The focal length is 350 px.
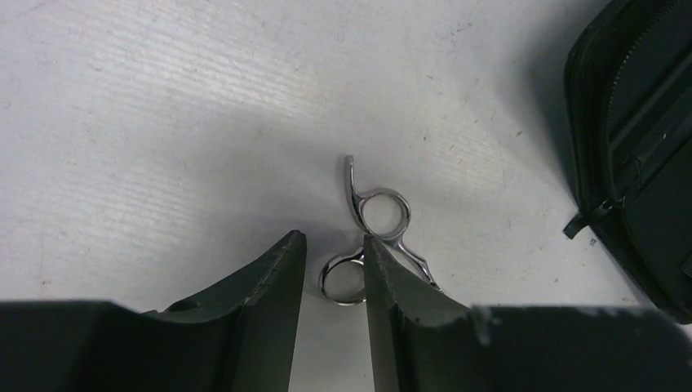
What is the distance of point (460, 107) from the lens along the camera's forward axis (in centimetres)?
16.3

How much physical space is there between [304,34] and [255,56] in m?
0.021

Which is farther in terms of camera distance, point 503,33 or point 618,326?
point 503,33

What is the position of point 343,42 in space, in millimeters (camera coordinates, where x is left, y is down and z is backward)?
(0, -64, -142)

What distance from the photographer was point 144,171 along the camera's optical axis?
0.430 ft

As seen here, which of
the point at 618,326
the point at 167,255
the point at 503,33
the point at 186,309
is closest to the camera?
the point at 618,326

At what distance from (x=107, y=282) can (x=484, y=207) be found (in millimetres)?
169

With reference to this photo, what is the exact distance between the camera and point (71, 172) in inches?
4.90

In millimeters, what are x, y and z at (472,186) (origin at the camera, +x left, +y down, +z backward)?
(-63, -7, -172)

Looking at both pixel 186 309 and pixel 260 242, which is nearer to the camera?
pixel 186 309

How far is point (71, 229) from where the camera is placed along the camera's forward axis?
0.128 meters

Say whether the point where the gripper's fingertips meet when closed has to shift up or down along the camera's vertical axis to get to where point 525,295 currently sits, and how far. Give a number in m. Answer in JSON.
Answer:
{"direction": "down", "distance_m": 0.036}

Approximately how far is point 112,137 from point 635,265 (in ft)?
0.885

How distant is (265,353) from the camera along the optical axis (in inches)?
3.23

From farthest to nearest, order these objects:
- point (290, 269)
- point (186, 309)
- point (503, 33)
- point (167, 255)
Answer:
point (503, 33)
point (167, 255)
point (290, 269)
point (186, 309)

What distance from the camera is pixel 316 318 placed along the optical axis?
162 millimetres

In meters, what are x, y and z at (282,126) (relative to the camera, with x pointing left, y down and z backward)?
(0.025, -0.029, -0.142)

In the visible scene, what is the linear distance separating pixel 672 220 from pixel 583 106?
0.128m

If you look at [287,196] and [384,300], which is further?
[287,196]

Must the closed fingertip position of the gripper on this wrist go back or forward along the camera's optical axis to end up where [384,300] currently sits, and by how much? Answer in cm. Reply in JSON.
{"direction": "back", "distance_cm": 6.9}

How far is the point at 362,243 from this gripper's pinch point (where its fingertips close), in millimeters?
19

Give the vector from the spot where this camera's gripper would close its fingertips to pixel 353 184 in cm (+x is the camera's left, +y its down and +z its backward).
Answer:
(-0.9, -2.4, -0.4)

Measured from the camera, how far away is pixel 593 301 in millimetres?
213

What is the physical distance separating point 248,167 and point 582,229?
182mm

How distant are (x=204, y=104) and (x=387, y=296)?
0.326 ft

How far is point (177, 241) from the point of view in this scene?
139mm

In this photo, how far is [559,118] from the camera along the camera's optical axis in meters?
0.180
